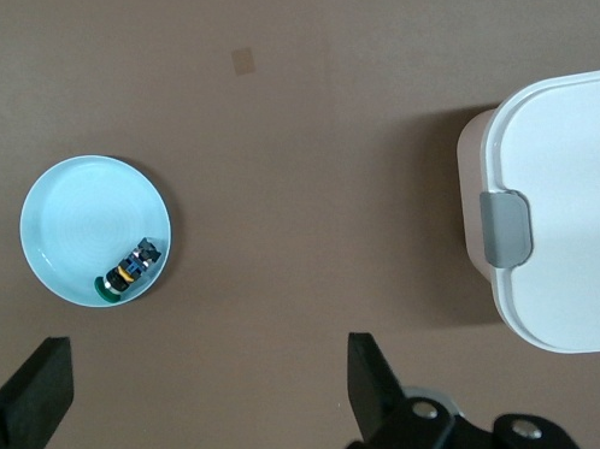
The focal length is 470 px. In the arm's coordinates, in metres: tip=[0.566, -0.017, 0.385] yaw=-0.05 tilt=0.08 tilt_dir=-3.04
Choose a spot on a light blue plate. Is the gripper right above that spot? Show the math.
Light blue plate: at (92, 206)
Spot straight below the gripper: (260, 185)
Gap right in the picture ≈ -0.205 m
Gap up in the picture ≈ -0.024 m
Picture right, in the arm's axes = (cos(yaw), sin(yaw)) = (cos(-0.05), sin(-0.05)) = (0.999, -0.050)
Picture up, in the arm's axes = (-sin(yaw), cos(yaw)) = (0.050, 0.999)
Move = gap right × picture right + gap up × picture up = -0.205 × (0.999, -0.050) + (-0.024) × (0.050, 0.999) = (-0.206, -0.014) m
Goal = tip + move = (0.566, -0.017) + (-0.206, -0.014) = (0.360, -0.031) m
Length of the move = √((-0.206)² + (-0.014)²) = 0.206 m
Lined up (within 0.02 m)? 0.206 ≥ 0.02, so no
